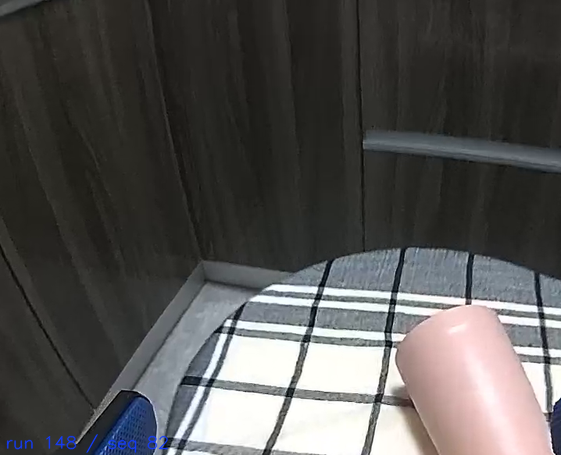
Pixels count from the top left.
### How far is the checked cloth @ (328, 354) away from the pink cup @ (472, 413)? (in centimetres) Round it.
approx. 14 centimetres

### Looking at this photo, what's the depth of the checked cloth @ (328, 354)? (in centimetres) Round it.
approx. 35 centimetres

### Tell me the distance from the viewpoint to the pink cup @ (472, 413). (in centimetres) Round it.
approx. 23 centimetres

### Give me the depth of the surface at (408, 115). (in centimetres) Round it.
approx. 75 centimetres

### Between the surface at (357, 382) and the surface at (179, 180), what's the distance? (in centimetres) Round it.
approx. 76 centimetres

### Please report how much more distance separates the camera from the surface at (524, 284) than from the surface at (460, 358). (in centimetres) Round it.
approx. 13 centimetres

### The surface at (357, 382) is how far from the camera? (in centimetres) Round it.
approx. 33 centimetres

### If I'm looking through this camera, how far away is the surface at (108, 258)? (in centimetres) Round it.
approx. 82 centimetres

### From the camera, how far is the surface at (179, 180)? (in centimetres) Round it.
approx. 101 centimetres

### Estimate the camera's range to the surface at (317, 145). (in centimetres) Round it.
approx. 85 centimetres

